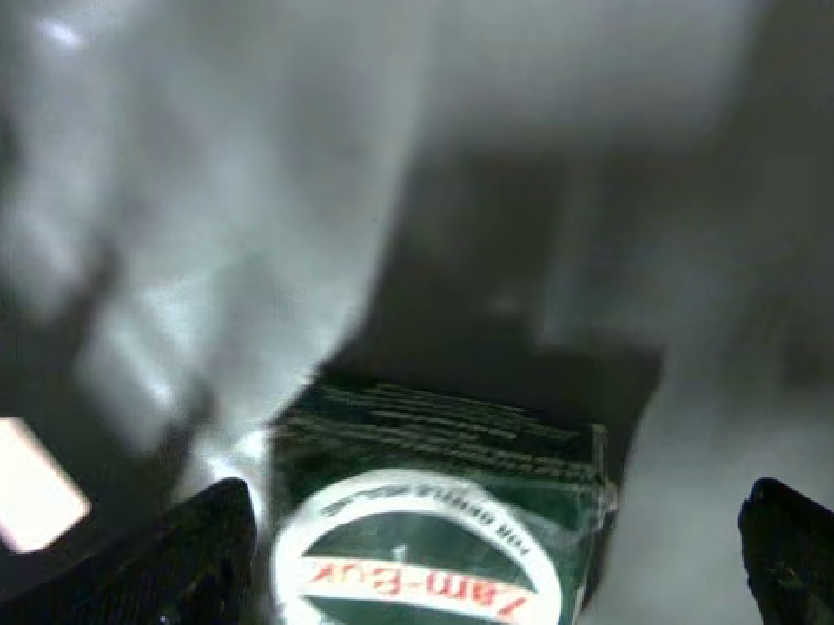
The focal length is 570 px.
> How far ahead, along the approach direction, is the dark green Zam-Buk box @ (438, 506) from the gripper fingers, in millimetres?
5 mm
